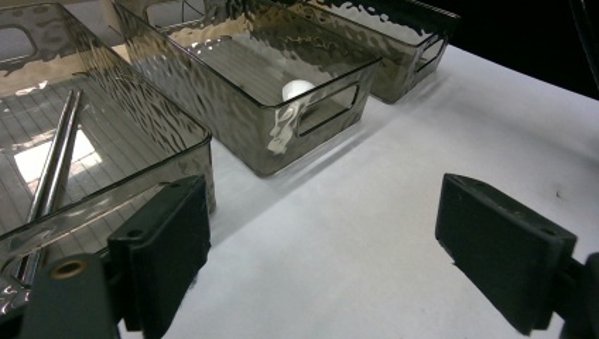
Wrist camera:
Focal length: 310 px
<question>Is the spot at pixel x=325, y=321 nearer the camera than the spot at pixel x=478, y=197 is?</question>
<answer>no</answer>
<question>the spot at pixel x=287, y=287 or the spot at pixel x=500, y=212 nearer to camera</question>
<answer>the spot at pixel x=500, y=212</answer>
<question>What's the z-distance of the spot at pixel x=339, y=245 from the camera?</question>
<answer>around 23.6 centimetres</answer>
<question>In the actual world, the spot at pixel x=500, y=212 is how far from the spot at pixel x=478, y=197?</question>
<answer>around 0.8 centimetres</answer>
<question>Checking: how far is the spot at pixel x=9, y=141 from my camera right now?</question>
<answer>around 26.5 centimetres</answer>
<question>Camera-to-spot at pixel x=497, y=280 range?</question>
<answer>around 7.5 centimetres</answer>
<question>I want to know how far the spot at pixel x=339, y=245 is from the spot at pixel x=287, y=287.</question>
<answer>around 5.3 centimetres</answer>
